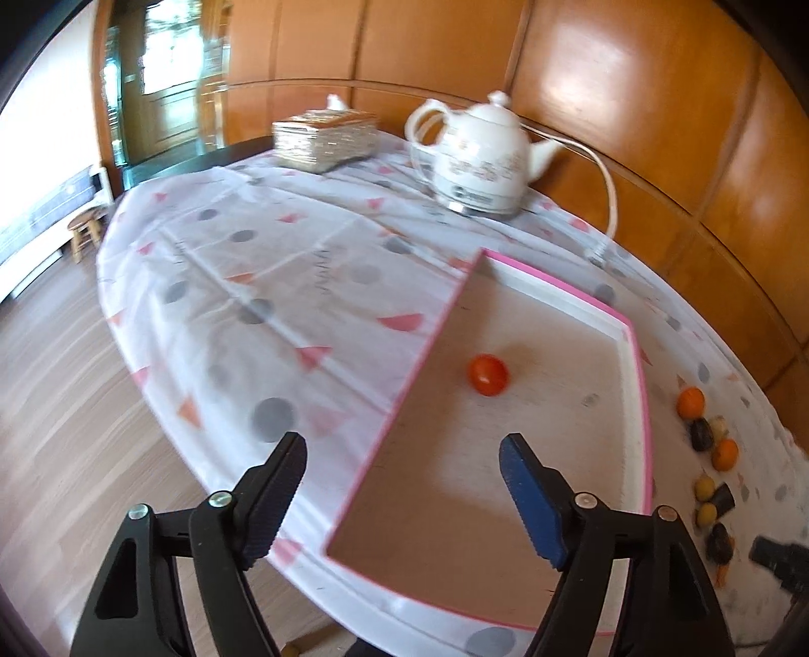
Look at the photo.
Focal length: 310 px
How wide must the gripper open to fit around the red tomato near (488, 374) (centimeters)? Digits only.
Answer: 3.2
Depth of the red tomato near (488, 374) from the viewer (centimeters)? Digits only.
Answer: 20.4
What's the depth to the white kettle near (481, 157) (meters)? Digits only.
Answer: 0.354
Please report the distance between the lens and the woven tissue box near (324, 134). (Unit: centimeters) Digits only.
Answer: 41.4
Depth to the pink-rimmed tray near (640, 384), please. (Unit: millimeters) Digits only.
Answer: 216
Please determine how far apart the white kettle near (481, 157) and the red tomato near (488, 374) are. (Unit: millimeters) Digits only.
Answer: 322
